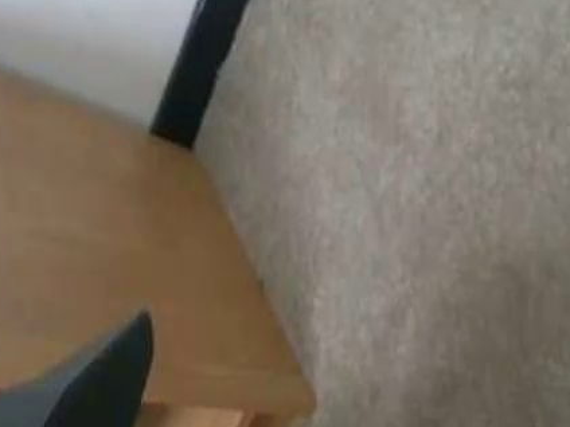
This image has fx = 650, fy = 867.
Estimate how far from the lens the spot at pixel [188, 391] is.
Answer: 49.2cm
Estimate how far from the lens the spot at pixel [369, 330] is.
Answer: 52.2cm
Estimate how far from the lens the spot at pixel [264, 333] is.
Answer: 58.4cm
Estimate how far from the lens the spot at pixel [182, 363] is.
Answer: 50.0cm
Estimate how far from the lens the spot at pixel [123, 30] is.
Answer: 70.3cm
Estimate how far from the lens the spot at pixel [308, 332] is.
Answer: 57.9cm
